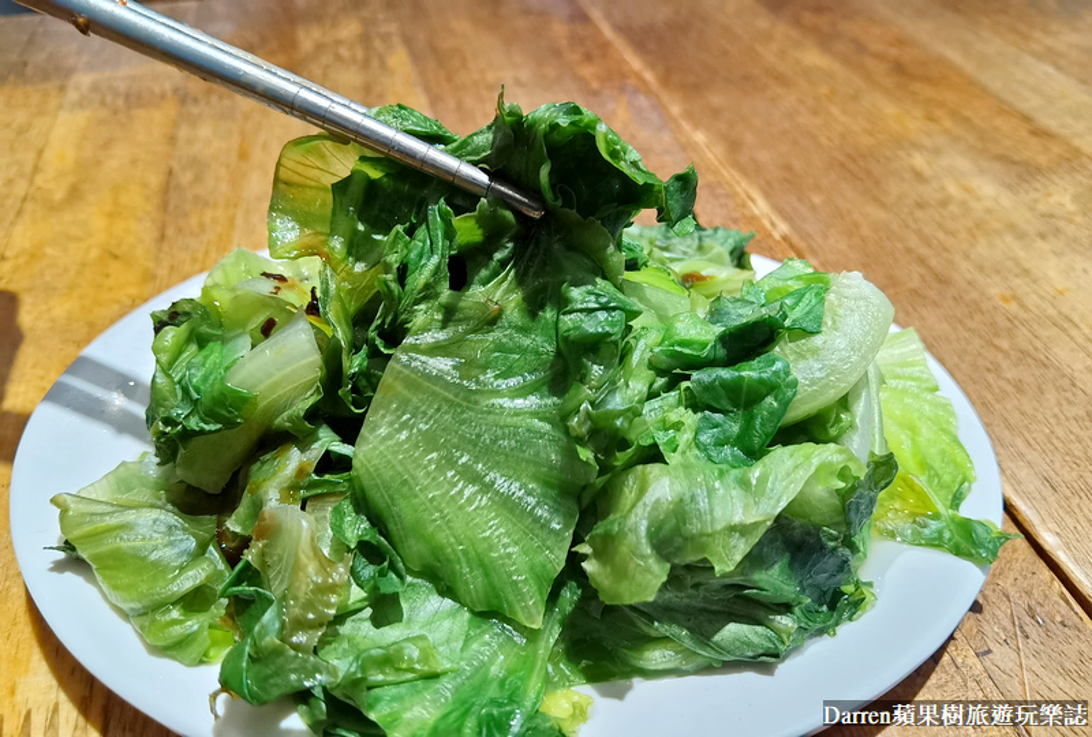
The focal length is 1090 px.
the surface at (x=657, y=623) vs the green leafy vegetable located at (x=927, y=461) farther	green leafy vegetable located at (x=927, y=461)
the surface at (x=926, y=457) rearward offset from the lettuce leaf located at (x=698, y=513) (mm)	49
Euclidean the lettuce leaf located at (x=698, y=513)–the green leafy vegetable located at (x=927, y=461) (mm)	78
